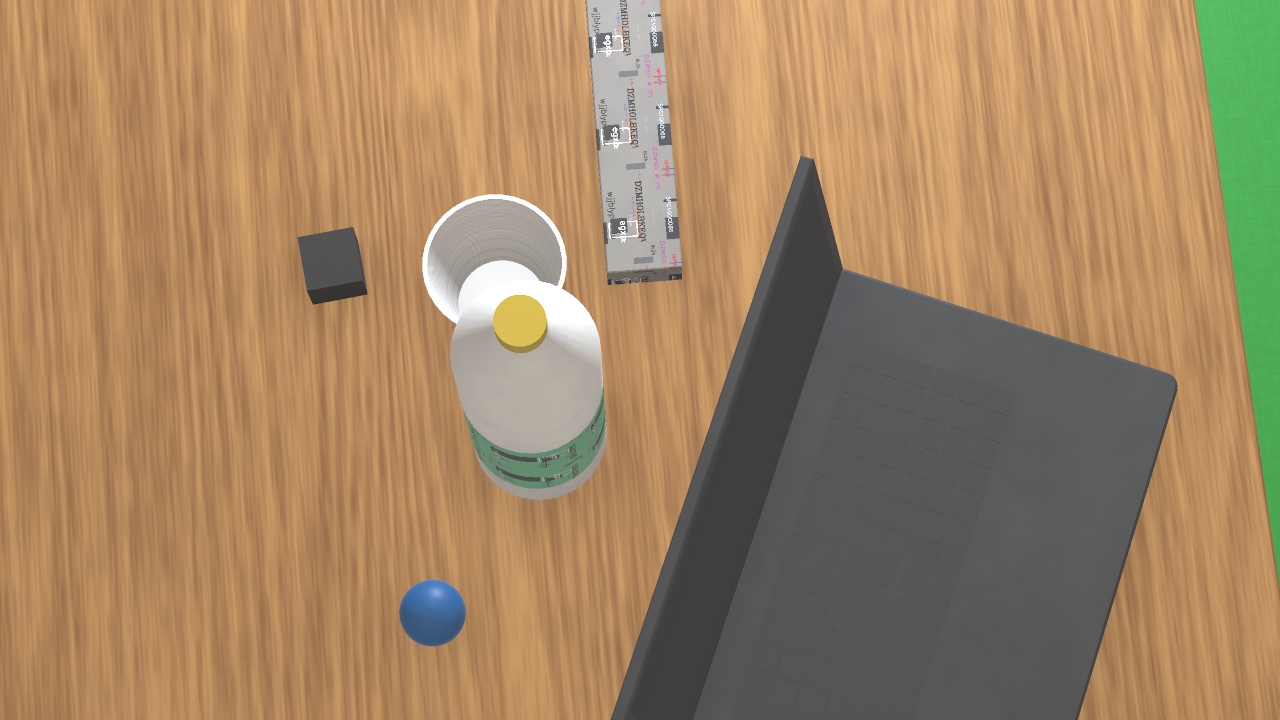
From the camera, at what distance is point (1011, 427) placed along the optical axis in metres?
1.96

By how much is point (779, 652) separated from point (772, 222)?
0.953 ft

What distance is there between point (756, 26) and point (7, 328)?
541 mm

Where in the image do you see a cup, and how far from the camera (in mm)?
(489, 250), 1979 mm

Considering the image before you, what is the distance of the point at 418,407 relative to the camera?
77.89 inches

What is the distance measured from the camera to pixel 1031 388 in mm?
1968

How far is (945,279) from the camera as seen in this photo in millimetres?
1997

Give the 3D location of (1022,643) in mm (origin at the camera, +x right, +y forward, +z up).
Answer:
(246, 1930, -182)

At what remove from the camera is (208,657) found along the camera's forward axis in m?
1.94

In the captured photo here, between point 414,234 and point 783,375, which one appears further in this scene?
point 414,234

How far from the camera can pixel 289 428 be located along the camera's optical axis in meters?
1.98

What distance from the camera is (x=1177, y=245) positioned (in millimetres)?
2002

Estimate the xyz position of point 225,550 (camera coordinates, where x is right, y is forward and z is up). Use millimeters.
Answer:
(-270, 1957, -124)

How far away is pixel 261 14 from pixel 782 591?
530 mm

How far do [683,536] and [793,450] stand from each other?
24.4cm

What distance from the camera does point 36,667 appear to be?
1.94m

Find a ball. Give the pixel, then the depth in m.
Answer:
[432, 613], 1.904 m
